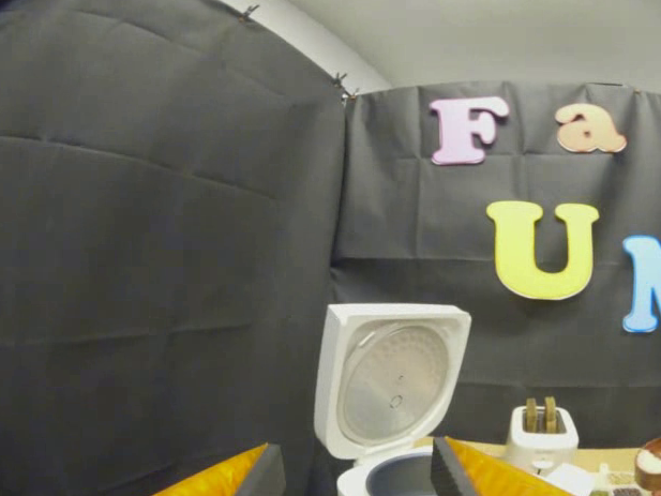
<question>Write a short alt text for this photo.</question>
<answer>A gripper reaches towards kitchen appliances on a table in front of dark cloth decorated with colourful letters.</answer>
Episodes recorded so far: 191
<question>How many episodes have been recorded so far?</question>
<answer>191 episodes</answer>
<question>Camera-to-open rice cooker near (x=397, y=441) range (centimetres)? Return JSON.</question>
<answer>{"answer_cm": 44.9}</answer>
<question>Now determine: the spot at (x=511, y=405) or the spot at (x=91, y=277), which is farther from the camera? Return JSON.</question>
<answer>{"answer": "spot at (x=511, y=405)"}</answer>
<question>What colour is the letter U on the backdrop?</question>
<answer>The letter U is yellow.</answer>
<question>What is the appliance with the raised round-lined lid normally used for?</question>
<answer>Cooking rice</answer>
